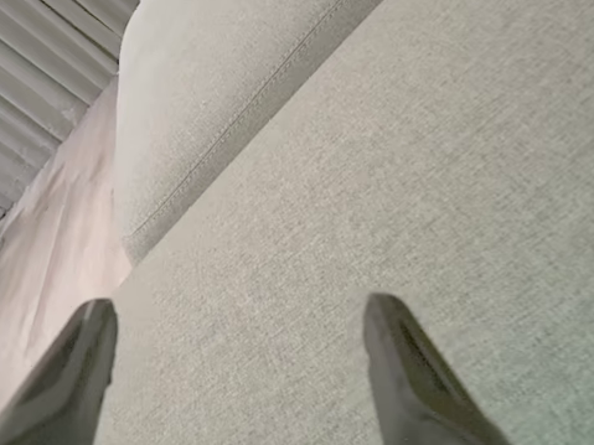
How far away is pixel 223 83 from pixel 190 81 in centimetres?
6.6

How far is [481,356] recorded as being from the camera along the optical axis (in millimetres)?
171

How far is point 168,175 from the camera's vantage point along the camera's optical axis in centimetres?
62.8

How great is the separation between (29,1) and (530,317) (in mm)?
3849

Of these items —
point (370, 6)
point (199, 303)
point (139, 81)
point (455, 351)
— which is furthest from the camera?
point (139, 81)

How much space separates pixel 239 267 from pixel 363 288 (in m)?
0.09

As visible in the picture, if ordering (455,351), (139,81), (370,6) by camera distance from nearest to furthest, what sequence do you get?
(455,351) < (370,6) < (139,81)

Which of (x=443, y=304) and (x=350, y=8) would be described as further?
(x=350, y=8)

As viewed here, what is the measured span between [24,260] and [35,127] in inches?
55.67

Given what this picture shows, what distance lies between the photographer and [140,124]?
74.6 centimetres

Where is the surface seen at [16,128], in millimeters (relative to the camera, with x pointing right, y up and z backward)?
(-1768, 599, -3745)

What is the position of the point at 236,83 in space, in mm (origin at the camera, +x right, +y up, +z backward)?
(-61, 136, -612)

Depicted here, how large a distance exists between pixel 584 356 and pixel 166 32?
83.4cm

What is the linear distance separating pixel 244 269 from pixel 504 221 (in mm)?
130

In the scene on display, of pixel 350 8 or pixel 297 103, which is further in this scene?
pixel 350 8

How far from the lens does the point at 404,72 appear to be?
29.6cm

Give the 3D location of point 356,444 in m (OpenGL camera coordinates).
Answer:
(0.018, -0.067, -0.182)

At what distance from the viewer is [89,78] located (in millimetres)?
3692

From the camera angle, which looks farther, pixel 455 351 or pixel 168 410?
pixel 168 410

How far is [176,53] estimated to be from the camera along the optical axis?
773mm

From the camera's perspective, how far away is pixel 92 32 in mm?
3573

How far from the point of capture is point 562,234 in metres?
0.18

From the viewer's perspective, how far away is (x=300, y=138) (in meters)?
0.34
